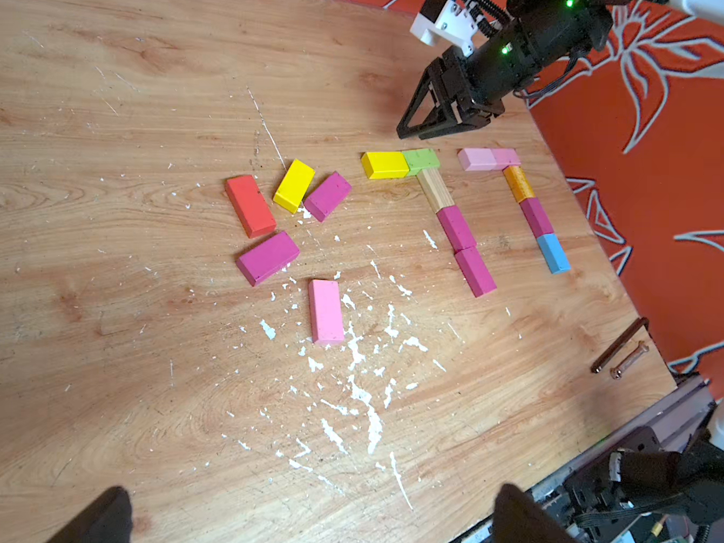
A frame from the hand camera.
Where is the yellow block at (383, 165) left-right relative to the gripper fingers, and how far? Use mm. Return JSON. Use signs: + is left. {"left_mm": -93}
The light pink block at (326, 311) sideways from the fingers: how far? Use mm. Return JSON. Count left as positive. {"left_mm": -16}
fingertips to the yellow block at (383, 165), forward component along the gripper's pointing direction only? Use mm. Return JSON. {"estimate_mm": 424}
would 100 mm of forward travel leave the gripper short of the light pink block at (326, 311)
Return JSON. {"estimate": true}
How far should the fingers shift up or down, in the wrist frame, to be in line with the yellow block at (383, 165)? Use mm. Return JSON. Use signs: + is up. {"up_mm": 21}
